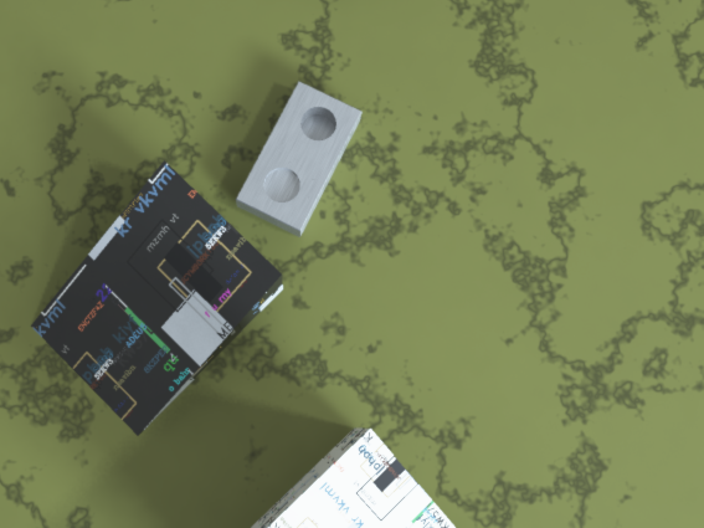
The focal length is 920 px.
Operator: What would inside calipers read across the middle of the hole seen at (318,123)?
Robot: 1.9 cm
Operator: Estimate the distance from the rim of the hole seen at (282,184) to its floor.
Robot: 0.4 cm
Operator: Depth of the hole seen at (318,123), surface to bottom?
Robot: 1.4 cm
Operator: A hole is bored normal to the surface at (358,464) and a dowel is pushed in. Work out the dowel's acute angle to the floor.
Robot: 60 deg
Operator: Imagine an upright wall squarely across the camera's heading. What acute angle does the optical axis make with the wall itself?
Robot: 10 deg
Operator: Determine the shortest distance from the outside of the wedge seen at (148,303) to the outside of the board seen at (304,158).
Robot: 1.5 cm
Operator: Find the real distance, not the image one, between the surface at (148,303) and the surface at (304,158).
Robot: 11.0 cm
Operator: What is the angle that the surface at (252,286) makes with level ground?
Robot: 25 deg
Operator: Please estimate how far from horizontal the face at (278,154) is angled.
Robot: 0 deg
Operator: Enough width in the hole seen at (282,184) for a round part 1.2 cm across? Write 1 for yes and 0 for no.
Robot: 1
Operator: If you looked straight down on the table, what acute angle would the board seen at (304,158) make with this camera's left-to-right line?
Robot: 64 deg
